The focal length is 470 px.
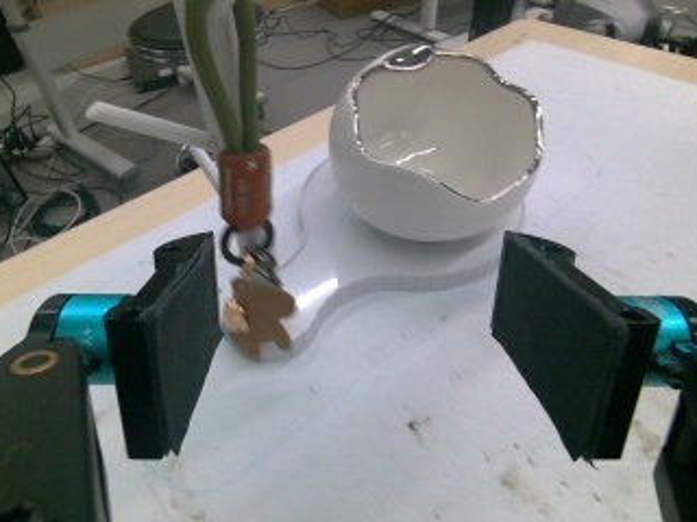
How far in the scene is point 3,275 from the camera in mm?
338

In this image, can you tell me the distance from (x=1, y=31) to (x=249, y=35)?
2.545 metres

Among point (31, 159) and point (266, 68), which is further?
point (266, 68)

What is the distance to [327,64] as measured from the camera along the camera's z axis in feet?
6.583

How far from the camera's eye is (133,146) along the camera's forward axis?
1612 millimetres

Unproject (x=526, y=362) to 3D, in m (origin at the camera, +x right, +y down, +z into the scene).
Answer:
(0.036, 0.021, 0.099)

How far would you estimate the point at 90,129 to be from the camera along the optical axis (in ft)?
5.625

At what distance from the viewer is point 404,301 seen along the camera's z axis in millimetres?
311

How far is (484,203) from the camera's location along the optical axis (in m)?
0.276

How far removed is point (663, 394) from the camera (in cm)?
26.4

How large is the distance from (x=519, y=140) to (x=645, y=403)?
0.171 m

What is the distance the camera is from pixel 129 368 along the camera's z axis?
7.2 centimetres

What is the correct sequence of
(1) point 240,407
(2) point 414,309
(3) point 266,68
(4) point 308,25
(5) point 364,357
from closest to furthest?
(1) point 240,407
(5) point 364,357
(2) point 414,309
(3) point 266,68
(4) point 308,25

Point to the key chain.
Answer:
(242, 207)

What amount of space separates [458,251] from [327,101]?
5.178 feet

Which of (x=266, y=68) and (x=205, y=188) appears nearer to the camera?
(x=205, y=188)

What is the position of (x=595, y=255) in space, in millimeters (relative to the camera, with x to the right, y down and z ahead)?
(170, -4, 338)

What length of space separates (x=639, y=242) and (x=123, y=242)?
381 mm
